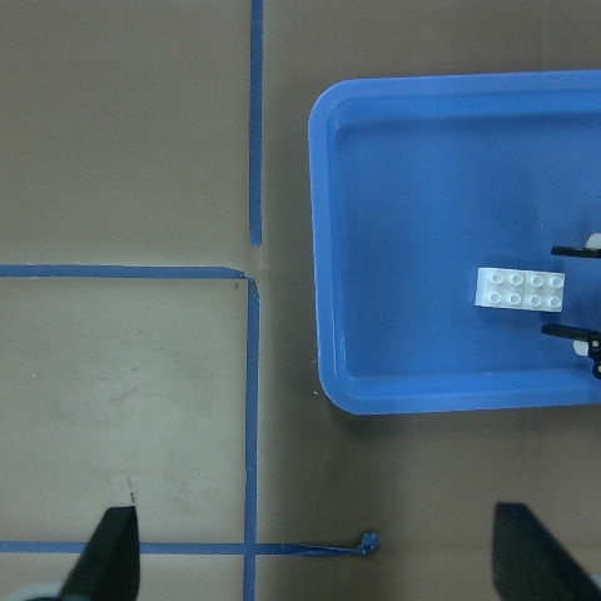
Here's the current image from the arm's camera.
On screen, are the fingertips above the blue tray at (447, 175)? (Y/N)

N

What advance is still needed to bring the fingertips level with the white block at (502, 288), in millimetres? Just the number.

324

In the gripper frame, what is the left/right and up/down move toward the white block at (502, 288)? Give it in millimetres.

right 173 / up 33

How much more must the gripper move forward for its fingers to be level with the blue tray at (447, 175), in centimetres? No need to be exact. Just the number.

35

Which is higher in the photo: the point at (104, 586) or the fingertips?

the fingertips

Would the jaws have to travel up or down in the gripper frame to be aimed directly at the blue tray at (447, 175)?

up

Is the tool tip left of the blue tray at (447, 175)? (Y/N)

Y

